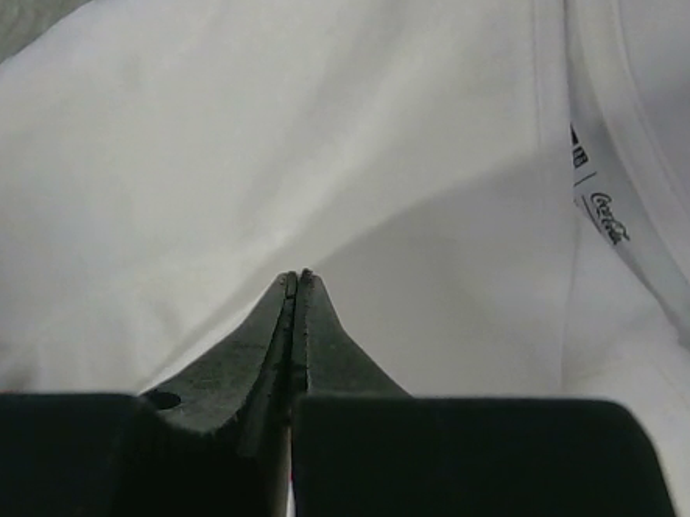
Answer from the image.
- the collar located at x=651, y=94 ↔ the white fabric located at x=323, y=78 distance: 94 mm
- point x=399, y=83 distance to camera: 183 mm
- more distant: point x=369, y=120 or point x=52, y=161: point x=52, y=161
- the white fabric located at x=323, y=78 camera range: 188 mm
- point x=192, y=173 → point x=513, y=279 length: 113 mm
